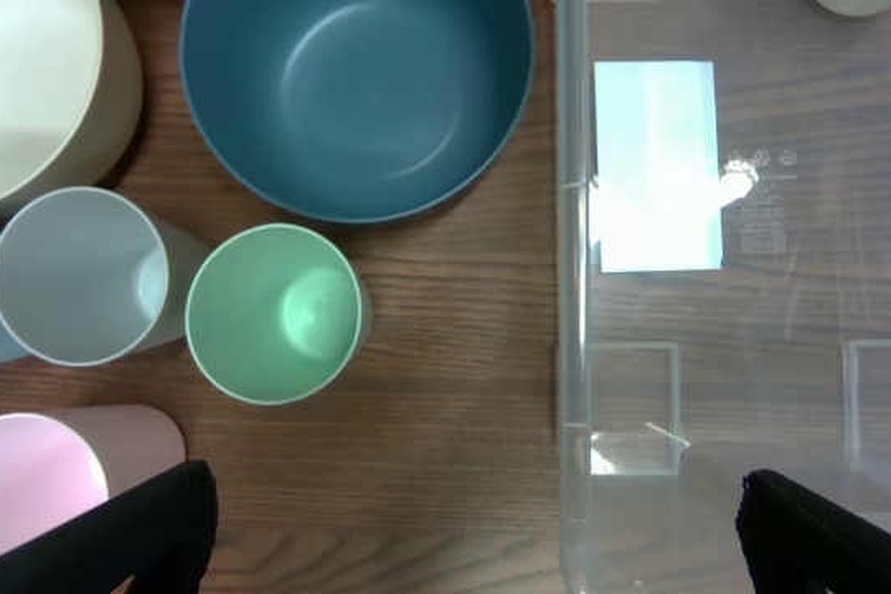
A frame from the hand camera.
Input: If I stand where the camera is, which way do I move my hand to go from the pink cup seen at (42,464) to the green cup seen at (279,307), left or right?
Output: right
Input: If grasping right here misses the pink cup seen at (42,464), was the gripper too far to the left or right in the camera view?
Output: right
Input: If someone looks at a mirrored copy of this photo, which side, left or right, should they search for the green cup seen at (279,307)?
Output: right
